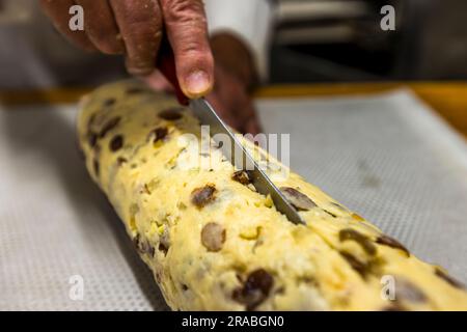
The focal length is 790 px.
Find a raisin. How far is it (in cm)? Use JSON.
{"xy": [254, 288], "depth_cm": 38.2}
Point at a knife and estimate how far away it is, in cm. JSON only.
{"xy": [235, 146], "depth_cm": 44.8}
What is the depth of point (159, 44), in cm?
48.3
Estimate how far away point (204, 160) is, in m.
0.453
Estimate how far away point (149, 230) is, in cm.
44.9
